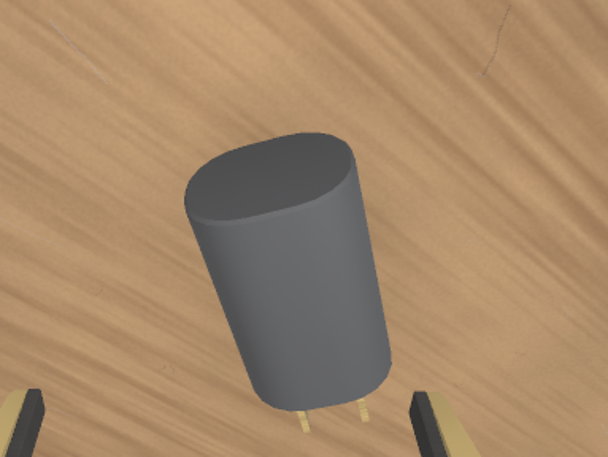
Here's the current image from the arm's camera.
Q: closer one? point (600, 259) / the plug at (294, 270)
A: plug at (294, 270)
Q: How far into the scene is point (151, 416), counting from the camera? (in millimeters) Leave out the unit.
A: 155
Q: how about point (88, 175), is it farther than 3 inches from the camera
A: Yes
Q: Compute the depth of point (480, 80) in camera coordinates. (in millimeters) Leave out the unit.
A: 115
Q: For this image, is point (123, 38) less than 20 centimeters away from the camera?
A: Yes
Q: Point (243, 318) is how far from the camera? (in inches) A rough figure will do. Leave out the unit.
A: 4
